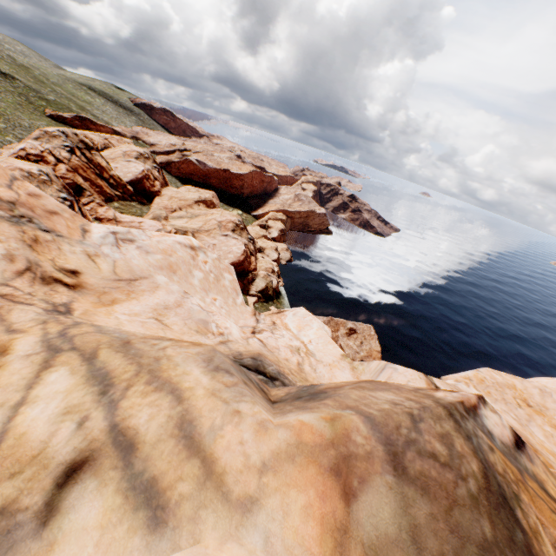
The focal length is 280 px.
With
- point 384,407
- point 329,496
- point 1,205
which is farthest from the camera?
point 1,205

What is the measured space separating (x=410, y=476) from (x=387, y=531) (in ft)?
2.71

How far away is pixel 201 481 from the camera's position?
3.29 meters

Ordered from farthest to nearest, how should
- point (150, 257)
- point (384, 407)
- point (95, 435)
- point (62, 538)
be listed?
point (150, 257)
point (384, 407)
point (95, 435)
point (62, 538)

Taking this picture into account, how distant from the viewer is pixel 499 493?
390 cm

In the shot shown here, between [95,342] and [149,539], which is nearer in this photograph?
[149,539]

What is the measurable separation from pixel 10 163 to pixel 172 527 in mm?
39684

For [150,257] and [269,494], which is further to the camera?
[150,257]

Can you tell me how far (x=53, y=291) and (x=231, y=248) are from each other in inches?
1471

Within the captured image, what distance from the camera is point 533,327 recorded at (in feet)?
244

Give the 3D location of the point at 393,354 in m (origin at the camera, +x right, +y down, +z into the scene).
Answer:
(19.36, 12.69, 46.41)

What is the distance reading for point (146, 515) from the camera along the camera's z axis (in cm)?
295

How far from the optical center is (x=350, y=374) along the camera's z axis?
11.9 metres

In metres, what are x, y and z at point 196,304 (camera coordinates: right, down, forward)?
(-3.34, 1.09, 11.41)

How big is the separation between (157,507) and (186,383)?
5.96ft

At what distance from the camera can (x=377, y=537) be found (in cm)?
308

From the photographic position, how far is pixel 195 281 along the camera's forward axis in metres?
13.8

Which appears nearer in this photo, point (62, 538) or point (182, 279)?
point (62, 538)

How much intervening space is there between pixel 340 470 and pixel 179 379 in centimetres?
285

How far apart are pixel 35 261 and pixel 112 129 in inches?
2972

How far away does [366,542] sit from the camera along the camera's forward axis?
3.02m

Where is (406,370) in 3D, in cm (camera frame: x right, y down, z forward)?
(516, 373, 1120)

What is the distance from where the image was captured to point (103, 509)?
9.66 ft
